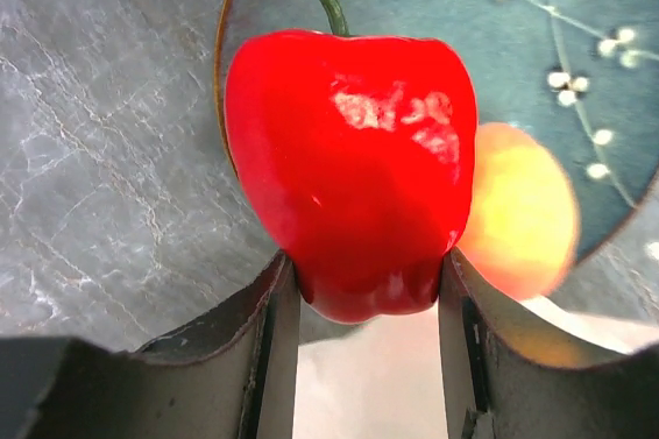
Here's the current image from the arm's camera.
[INFO] the glossy red pepper located at 349,167 breadth (centimetres): 7
[INFO] distance from camera to the peach located at 518,213 (centimetres): 17
[INFO] the dark teal plate located at 582,33 depth (from camera) (centimetres): 21
[INFO] the glossy red pepper located at 349,167 ↔ the dark teal plate located at 582,33 distance (centimetres): 15
